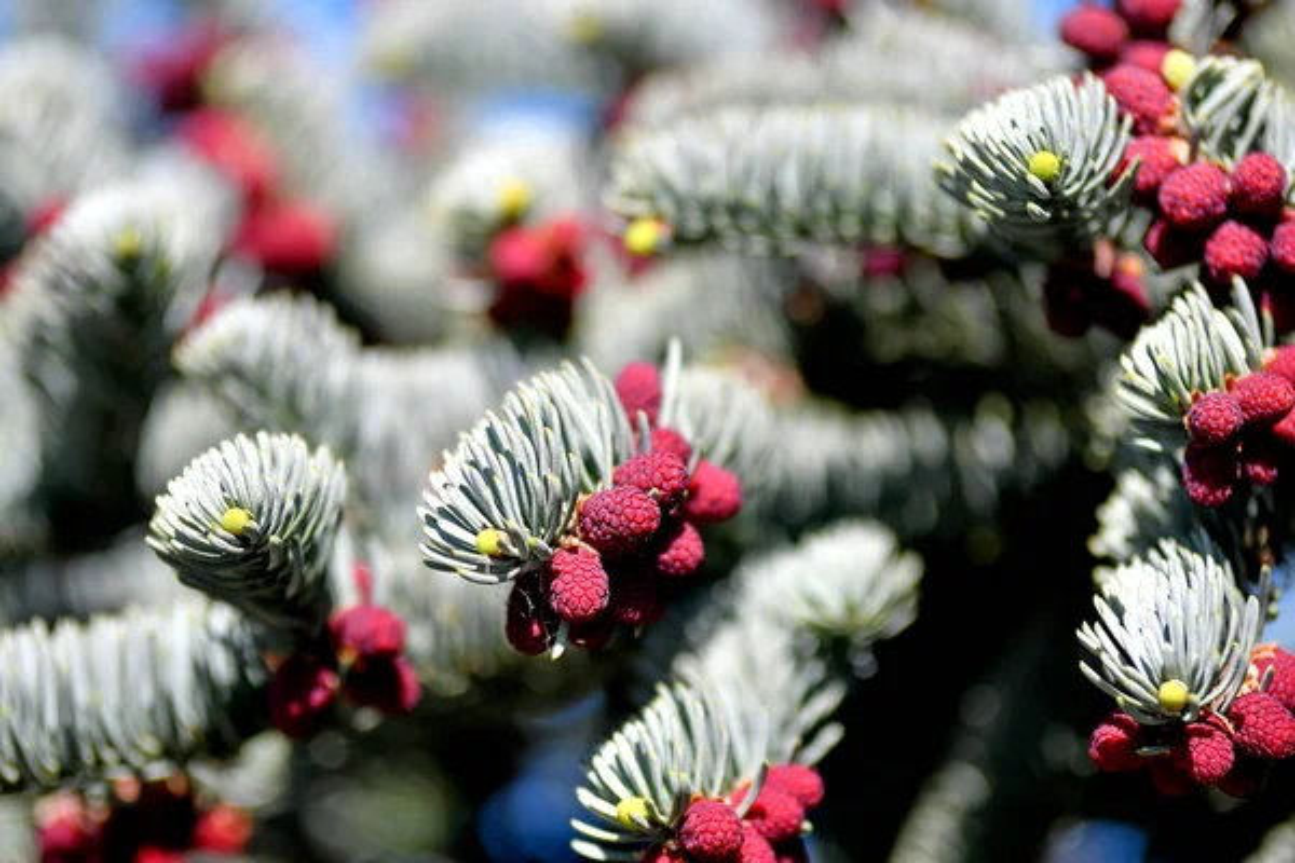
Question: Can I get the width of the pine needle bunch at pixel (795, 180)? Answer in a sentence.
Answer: The span of the pine needle bunch at pixel (795, 180) from edge to edge is 2.8 centimeters.

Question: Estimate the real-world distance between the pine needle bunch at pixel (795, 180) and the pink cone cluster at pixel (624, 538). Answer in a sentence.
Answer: The pine needle bunch at pixel (795, 180) and the pink cone cluster at pixel (624, 538) sit about 10.4 centimeters from each other.

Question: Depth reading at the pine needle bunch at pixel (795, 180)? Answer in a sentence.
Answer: In this image, the depth of the pine needle bunch at pixel (795, 180) is roughly 38.9 centimeters.

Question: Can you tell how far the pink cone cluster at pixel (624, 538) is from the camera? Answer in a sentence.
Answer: In camera coordinates, the pink cone cluster at pixel (624, 538) has a depth of 31.6 centimeters.

